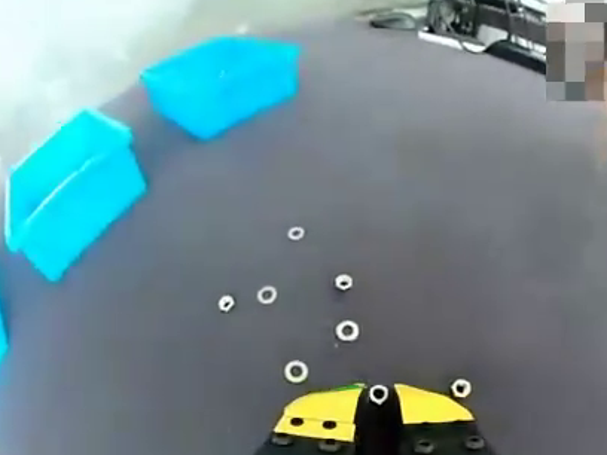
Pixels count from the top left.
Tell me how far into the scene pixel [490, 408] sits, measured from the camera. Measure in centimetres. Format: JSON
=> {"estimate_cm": 10.4}
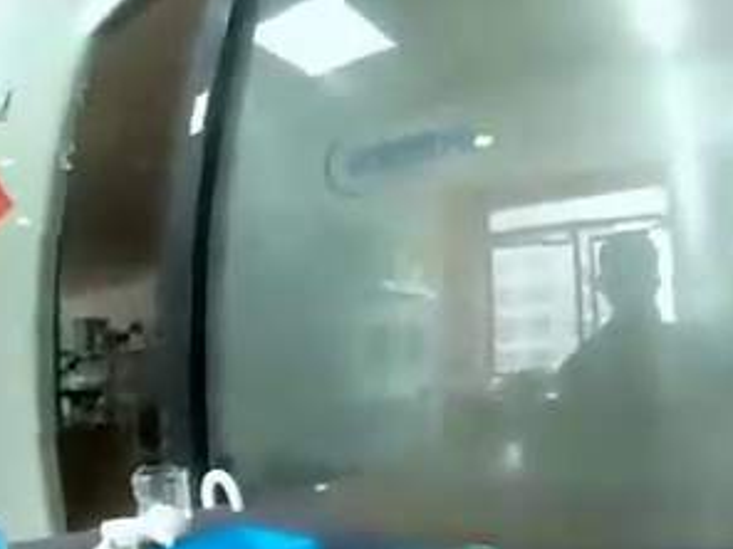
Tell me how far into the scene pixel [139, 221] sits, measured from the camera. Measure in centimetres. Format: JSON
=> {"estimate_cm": 128.9}
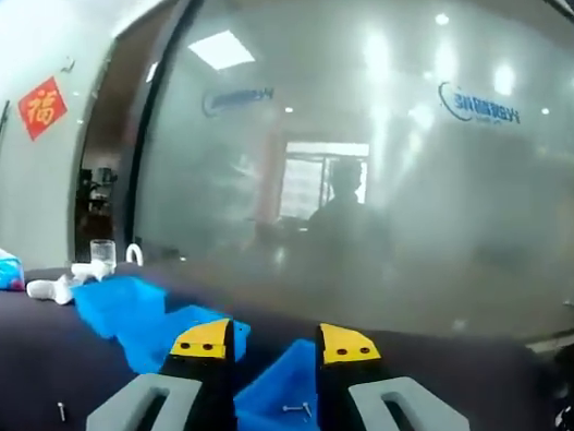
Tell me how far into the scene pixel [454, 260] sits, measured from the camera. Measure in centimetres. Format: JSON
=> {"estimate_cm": 38.5}
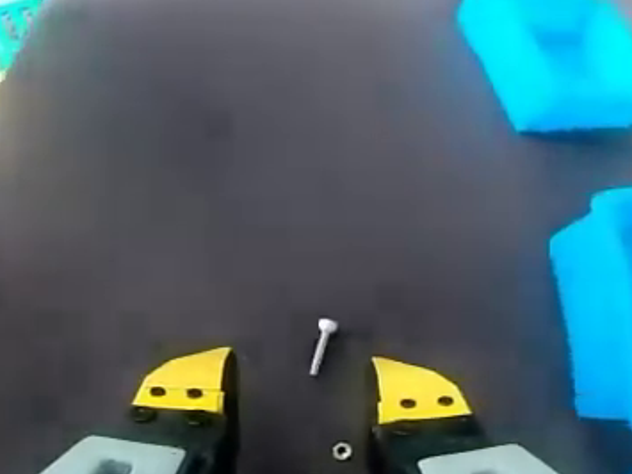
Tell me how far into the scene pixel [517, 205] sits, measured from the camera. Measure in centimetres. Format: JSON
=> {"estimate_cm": 19.4}
